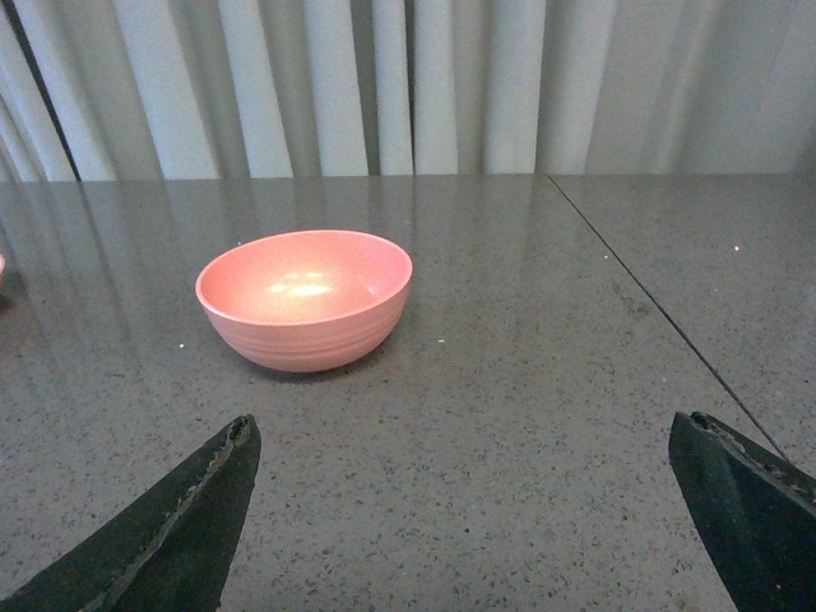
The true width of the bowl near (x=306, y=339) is 11 centimeters.
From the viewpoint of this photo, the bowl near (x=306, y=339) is 28 centimeters away.
